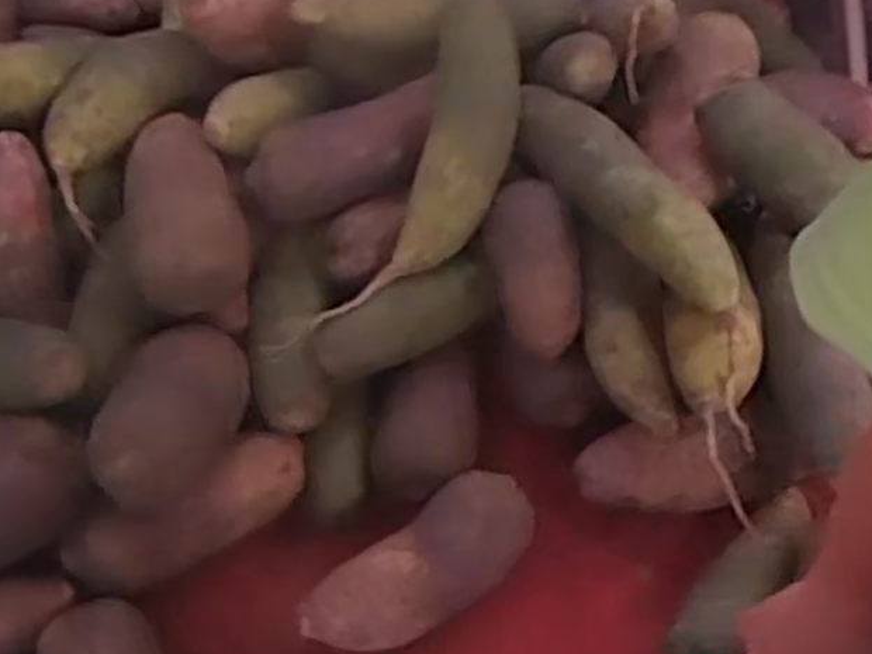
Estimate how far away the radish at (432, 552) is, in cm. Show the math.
Edges: (314, 642), (519, 486)
Real span: about 16.0 cm
Span in pixels = sqrt((519 - 314)^2 + (642 - 486)^2) = 258 px
Focal length: about 1070 px
Distance from the camera = focal length * real span / span in pixels = 1070 * 16.0 / 258 = 66.4 cm
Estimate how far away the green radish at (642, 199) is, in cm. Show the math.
Edges: (522, 97), (739, 300)
Real span: about 19.2 cm
Span in pixels = sqrt((739 - 522)^2 + (300 - 97)^2) = 297 px
Distance from the camera = focal length * real span / span in pixels = 1070 * 19.2 / 297 = 69.2 cm
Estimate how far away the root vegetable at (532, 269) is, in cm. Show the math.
Edges: (513, 181), (557, 358)
Real span: about 12.4 cm
Span in pixels = sqrt((557 - 513)^2 + (358 - 181)^2) = 182 px
Distance from the camera = focal length * real span / span in pixels = 1070 * 12.4 / 182 = 72.9 cm
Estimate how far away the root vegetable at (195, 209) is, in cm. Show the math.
Edges: (176, 113), (201, 319)
Real span: about 13.5 cm
Span in pixels = sqrt((201 - 176)^2 + (319 - 113)^2) = 208 px
Distance from the camera = focal length * real span / span in pixels = 1070 * 13.5 / 208 = 69.4 cm
